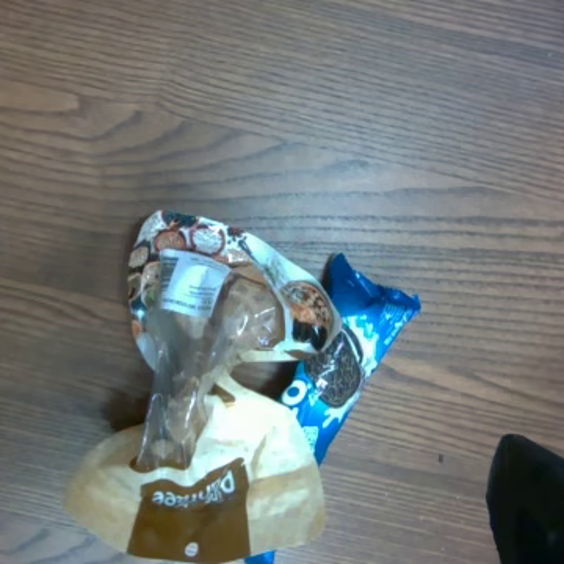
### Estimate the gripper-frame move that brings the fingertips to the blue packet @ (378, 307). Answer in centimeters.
right by 9.8 centimeters; down by 7.2 centimeters; forward by 19.2 centimeters

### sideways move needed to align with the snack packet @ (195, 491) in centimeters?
left by 0.9 centimeters

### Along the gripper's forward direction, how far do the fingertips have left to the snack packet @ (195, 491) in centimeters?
around 13.8 centimeters

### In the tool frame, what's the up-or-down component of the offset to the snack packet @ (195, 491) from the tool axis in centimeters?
down by 16.2 centimeters

